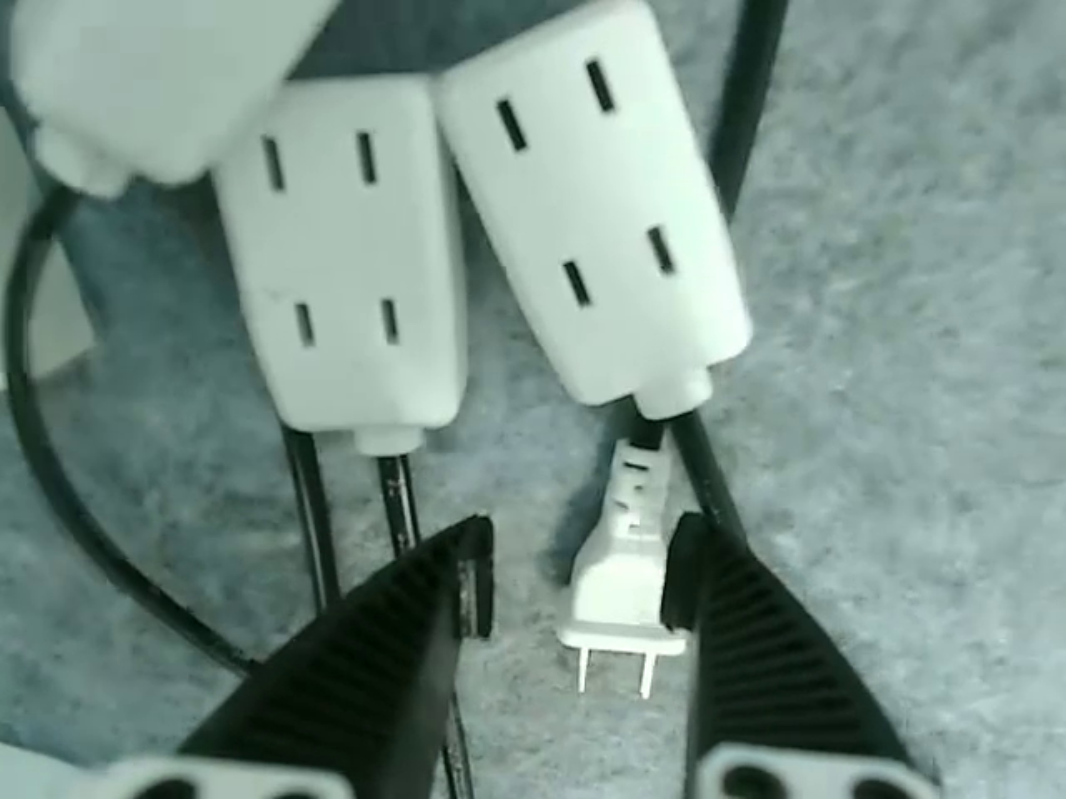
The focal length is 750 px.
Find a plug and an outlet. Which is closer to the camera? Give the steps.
Plug: at (625, 583), depth ≈ 13.4 cm
Outlet: at (592, 200), depth ≈ 9.6 cm
Depths: 9.6 < 13.4
Closer: outlet
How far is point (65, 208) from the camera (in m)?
0.109
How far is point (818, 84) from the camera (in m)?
0.110
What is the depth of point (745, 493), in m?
0.136
